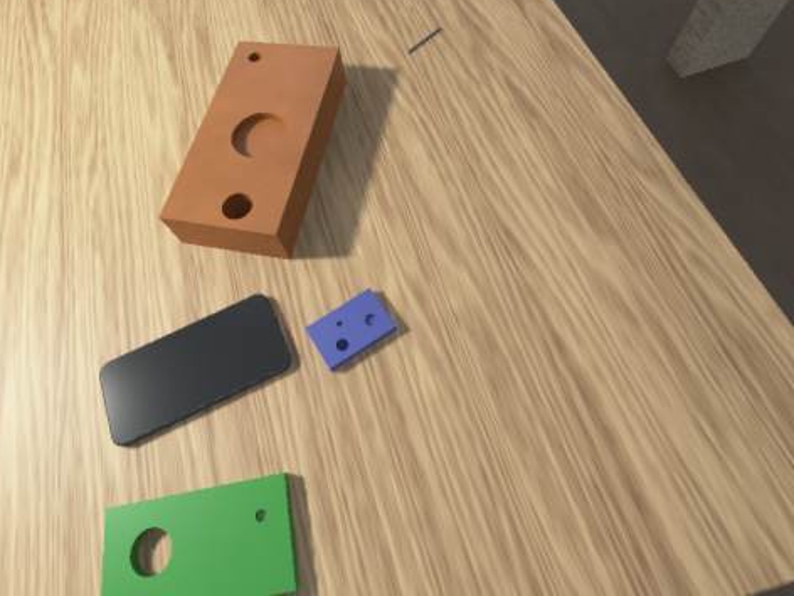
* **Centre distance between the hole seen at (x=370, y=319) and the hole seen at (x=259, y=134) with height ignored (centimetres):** 19.6
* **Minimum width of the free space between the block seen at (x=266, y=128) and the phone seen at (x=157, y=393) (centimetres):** 3.9
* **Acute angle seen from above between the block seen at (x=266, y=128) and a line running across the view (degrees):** 79
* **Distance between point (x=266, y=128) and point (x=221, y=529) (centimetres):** 33.7
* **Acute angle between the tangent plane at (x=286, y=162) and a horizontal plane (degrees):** 0
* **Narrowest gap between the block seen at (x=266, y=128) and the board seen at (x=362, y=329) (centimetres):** 6.7
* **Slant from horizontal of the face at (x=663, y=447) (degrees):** 0
